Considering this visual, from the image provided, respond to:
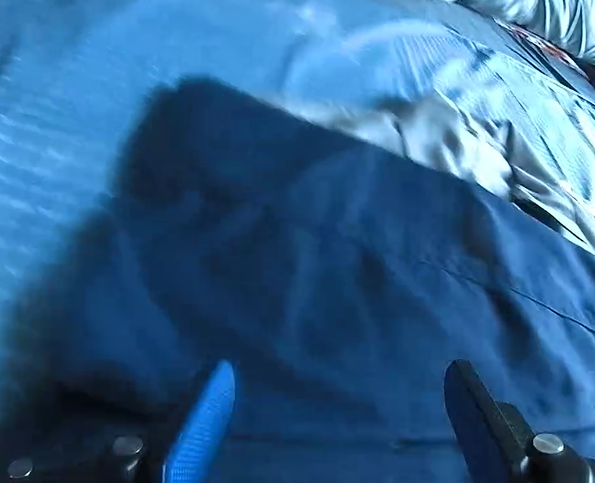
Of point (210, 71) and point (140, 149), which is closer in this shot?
point (140, 149)

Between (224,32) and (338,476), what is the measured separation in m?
0.438

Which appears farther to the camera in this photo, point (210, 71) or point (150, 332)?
point (210, 71)

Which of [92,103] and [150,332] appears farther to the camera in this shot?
[92,103]

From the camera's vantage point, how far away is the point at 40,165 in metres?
0.226

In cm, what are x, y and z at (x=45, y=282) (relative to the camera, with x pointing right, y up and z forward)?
(-13.1, -1.9, 18.1)

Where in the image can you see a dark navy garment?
[347, 298]

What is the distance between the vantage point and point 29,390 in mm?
148

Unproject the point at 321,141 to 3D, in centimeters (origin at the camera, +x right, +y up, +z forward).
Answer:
(1.7, 7.3, 29.4)

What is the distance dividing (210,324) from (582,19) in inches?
59.54

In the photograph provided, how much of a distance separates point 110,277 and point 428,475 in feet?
0.605

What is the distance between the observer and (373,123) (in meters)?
0.375

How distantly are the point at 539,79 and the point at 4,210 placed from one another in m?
0.954

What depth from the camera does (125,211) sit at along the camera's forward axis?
222mm

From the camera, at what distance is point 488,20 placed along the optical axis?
3.439 feet

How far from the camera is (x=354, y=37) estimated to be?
51.9 cm

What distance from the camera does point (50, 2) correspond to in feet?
1.247

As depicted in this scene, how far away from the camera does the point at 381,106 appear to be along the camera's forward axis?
0.422 meters
